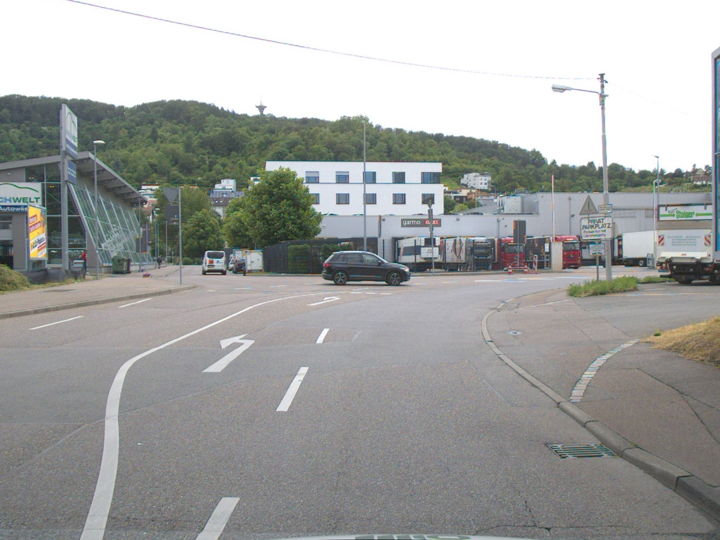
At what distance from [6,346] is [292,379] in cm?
656

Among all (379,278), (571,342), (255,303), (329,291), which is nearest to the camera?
(571,342)

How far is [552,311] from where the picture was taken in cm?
2129

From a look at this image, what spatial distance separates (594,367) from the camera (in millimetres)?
10046

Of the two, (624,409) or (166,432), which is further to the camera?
(624,409)

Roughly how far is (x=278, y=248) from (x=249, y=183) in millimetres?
12090

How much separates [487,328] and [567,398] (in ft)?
26.6

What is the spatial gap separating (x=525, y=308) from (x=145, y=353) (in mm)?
14004

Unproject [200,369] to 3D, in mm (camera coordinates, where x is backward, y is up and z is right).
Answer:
(-10103, -1305, -2206)

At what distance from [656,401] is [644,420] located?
34.5 inches

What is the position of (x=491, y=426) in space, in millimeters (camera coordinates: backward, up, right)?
(-6894, -1423, 1252)

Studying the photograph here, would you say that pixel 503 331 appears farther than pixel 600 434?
Yes

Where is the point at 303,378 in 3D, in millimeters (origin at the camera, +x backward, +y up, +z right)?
(-9399, -1336, -736)

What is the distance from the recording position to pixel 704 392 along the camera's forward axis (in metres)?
7.78

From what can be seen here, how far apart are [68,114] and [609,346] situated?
39.9 metres

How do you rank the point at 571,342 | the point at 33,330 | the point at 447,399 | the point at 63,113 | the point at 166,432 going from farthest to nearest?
1. the point at 63,113
2. the point at 33,330
3. the point at 571,342
4. the point at 447,399
5. the point at 166,432

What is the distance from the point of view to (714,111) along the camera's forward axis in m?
10.3

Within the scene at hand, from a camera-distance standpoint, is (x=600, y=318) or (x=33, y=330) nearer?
(x=33, y=330)

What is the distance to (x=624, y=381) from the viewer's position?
8925mm

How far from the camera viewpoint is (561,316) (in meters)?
19.1

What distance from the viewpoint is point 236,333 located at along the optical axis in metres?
14.8

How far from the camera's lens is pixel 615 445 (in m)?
6.29

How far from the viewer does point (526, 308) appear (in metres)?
22.8
